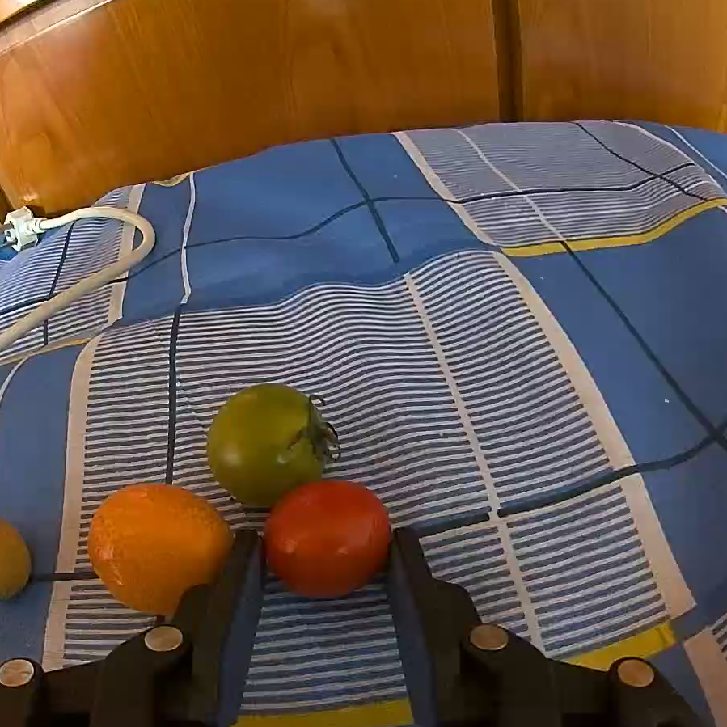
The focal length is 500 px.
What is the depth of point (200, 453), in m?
0.16
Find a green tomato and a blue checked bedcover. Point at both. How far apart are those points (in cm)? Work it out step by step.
Green tomato: at (267, 444), depth ≈ 12.5 cm
Blue checked bedcover: at (659, 371), depth ≈ 14.0 cm
Gap across the image ≈ 12.9 cm
Depth gap = 14.0 - 12.5 = 1.5 cm
Total distance = sqrt(gap across the image^2 + depth gap^2) = sqrt(12.9^2 + 1.5^2) = 13.0 cm
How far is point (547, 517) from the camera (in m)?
0.12
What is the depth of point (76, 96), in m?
0.26
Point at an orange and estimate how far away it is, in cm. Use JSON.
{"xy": [158, 547], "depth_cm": 11.1}
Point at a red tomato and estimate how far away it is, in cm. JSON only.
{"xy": [329, 549], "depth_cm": 11.0}
